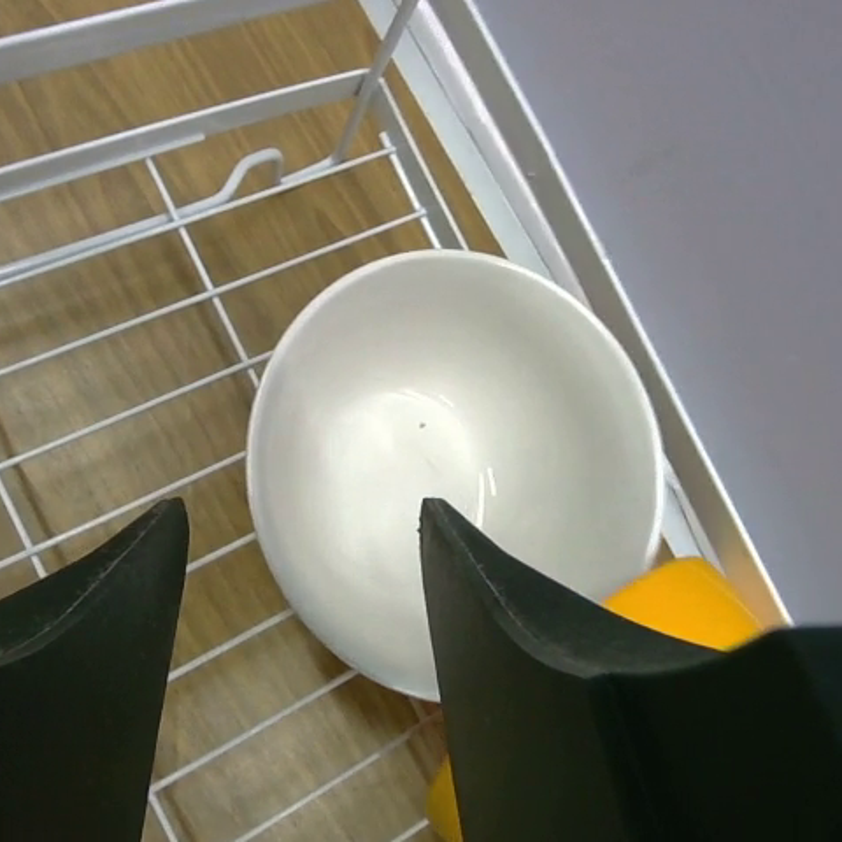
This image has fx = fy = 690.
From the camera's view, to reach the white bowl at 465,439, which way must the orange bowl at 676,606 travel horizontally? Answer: Left.
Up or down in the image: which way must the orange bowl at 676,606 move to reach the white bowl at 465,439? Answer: Up.
